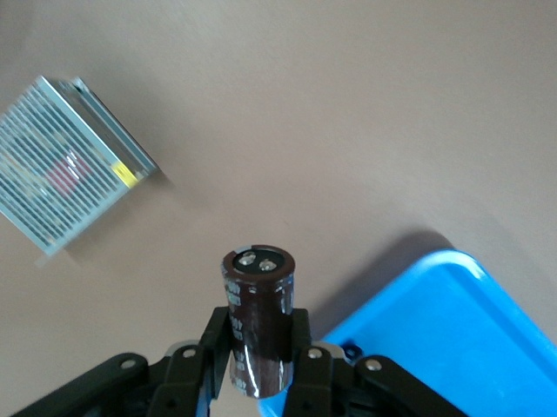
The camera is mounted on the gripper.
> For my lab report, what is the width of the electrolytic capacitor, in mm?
25 mm.
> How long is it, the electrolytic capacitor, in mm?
68 mm.
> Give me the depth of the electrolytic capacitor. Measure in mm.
127 mm.
